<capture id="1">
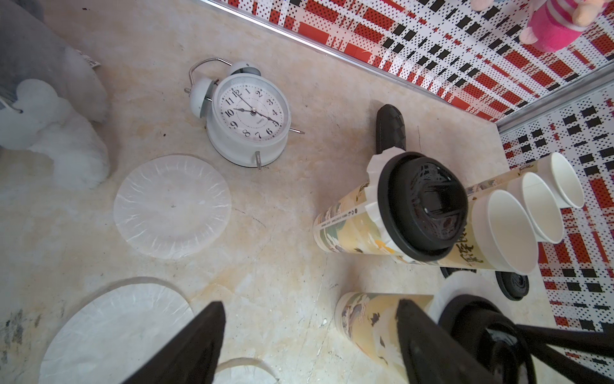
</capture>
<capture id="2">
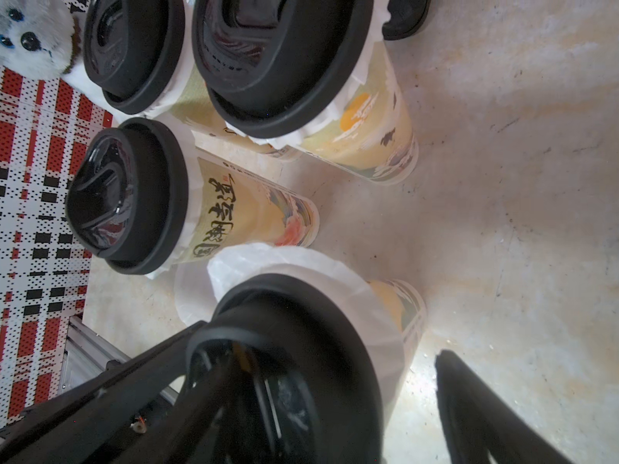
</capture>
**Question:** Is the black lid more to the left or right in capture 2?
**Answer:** left

